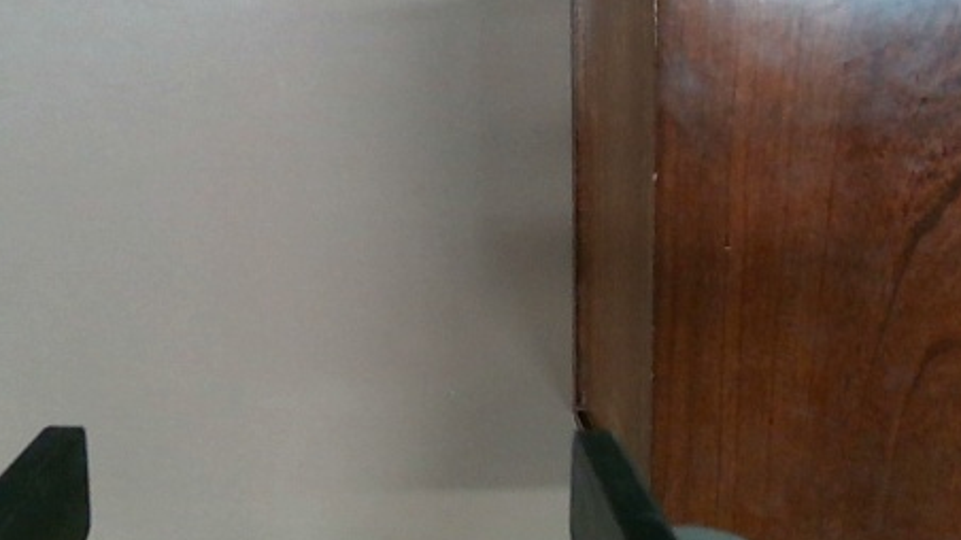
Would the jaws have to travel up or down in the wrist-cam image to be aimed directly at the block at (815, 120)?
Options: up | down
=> up
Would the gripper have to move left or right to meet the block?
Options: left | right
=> right
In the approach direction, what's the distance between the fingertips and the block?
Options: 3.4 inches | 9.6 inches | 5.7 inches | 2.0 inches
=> 9.6 inches
